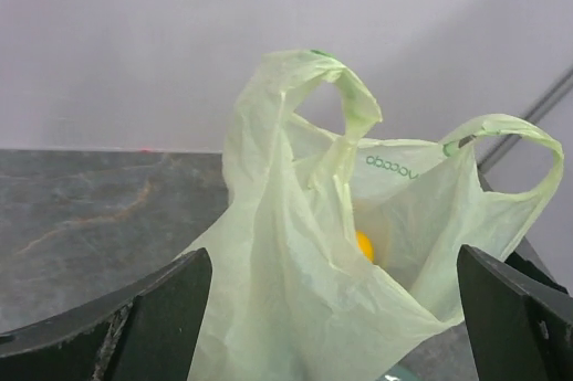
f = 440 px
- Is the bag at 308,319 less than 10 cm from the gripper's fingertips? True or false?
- false
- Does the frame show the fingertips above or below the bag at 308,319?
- above
